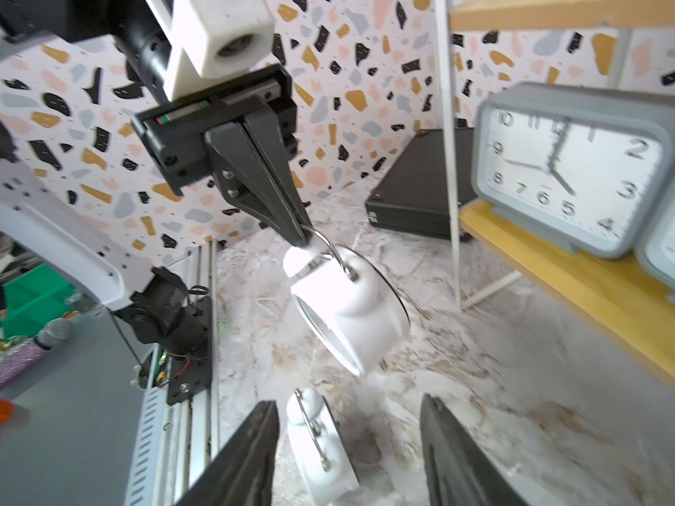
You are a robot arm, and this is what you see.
lateral correction for the grey clock at pixel 579,152 - Right.
Up/down to aim the jaws at the grey clock at pixel 579,152 (camera frame) - Up.
the grey clock at pixel 579,152 approach depth from the gripper tips - 0.161 m.
